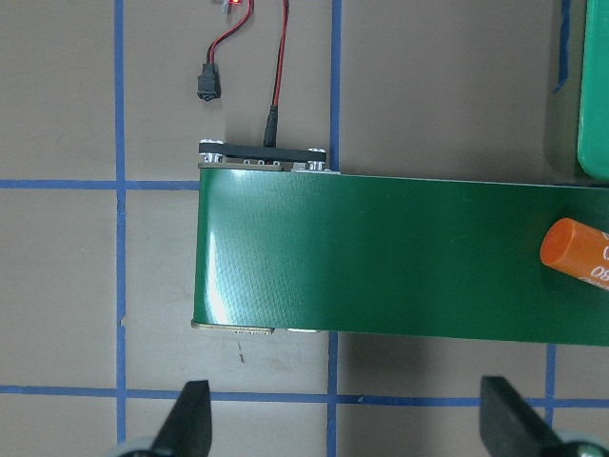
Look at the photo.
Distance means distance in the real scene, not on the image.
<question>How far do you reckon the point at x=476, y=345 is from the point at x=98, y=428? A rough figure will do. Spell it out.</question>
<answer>forty-four centimetres</answer>
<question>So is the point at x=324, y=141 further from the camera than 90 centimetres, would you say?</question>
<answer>nope</answer>
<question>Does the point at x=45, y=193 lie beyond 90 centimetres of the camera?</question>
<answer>nope</answer>
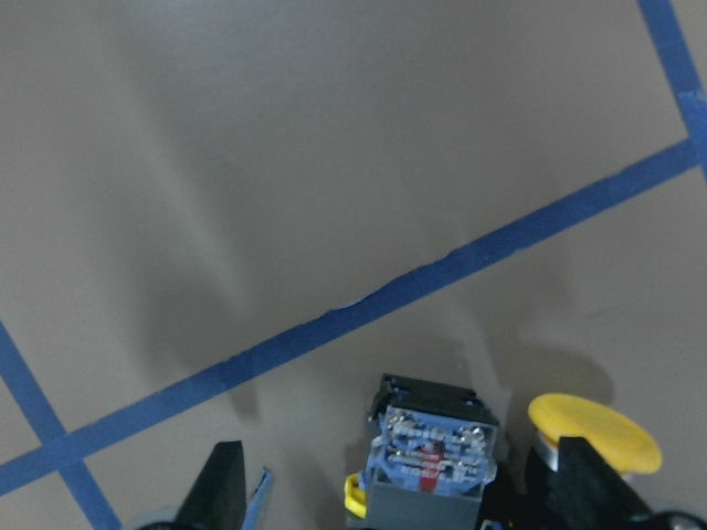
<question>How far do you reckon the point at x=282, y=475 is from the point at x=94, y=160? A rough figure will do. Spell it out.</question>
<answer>twelve centimetres</answer>
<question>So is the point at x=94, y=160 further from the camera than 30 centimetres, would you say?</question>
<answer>nope</answer>
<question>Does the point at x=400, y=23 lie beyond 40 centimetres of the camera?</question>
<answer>nope</answer>
